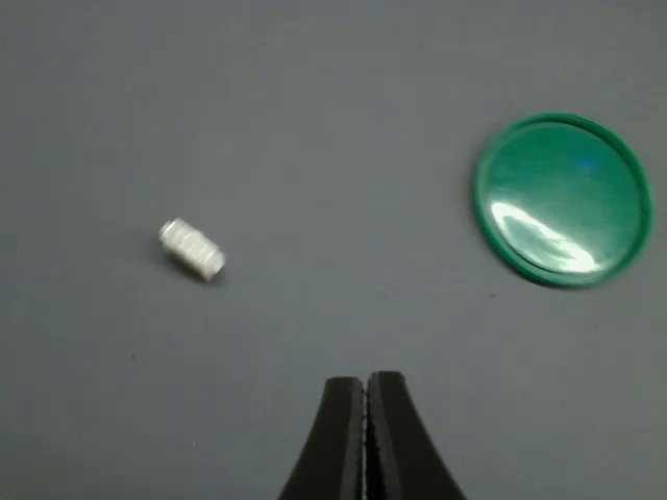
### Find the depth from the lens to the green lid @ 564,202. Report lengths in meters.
About 0.313 meters

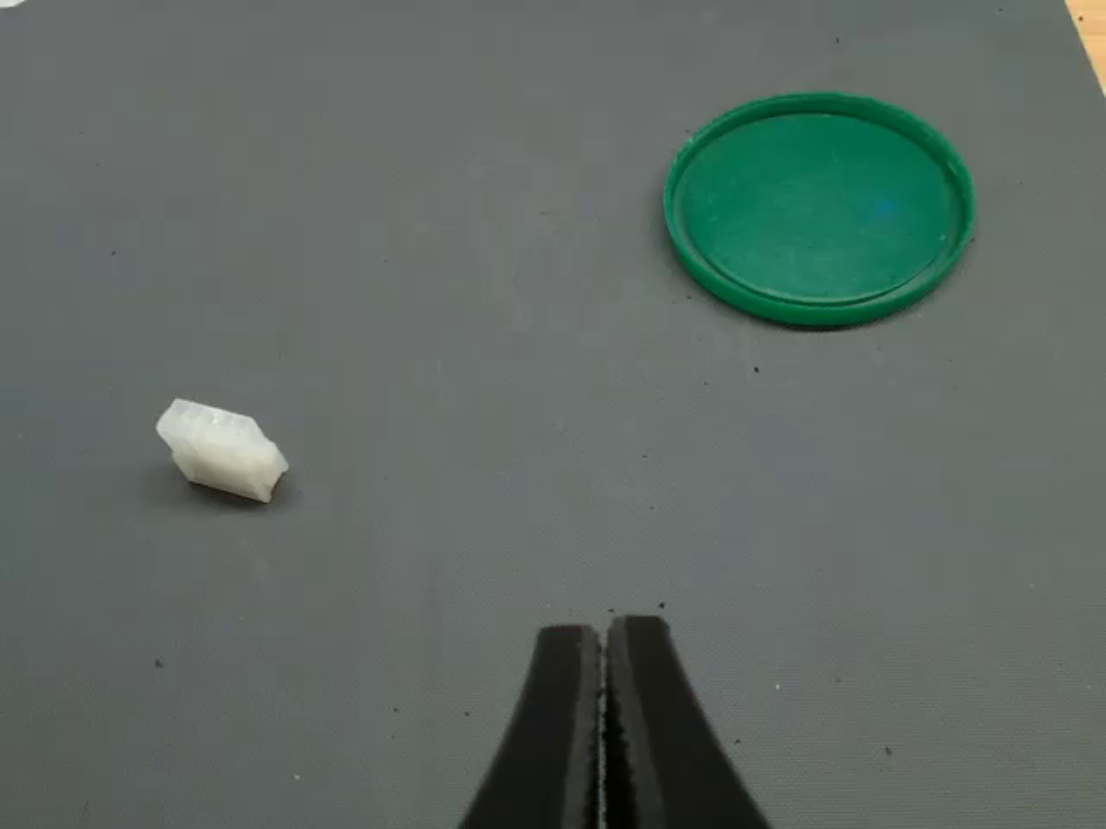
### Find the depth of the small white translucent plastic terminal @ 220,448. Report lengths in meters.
About 0.264 meters

